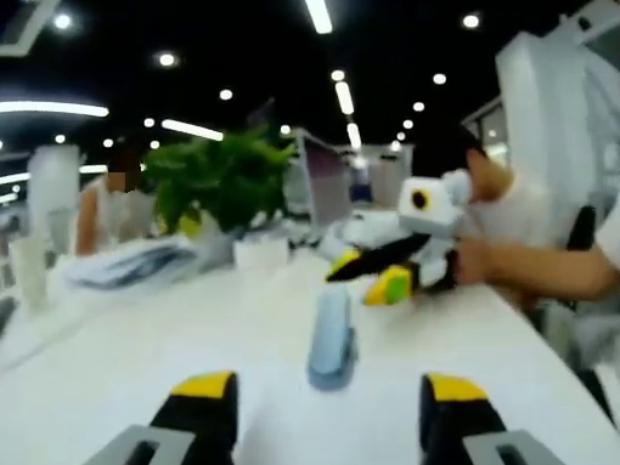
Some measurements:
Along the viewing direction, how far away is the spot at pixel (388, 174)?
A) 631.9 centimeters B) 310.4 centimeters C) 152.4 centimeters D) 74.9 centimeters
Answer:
A
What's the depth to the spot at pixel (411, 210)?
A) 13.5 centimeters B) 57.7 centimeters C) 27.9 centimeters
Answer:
C
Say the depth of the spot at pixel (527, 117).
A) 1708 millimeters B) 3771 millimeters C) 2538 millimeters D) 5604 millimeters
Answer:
A
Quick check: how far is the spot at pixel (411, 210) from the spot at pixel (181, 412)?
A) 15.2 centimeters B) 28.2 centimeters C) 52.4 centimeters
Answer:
B
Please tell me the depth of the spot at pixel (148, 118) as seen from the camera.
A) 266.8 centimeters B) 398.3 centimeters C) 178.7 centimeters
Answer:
B
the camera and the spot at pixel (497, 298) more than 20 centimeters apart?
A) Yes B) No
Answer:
A
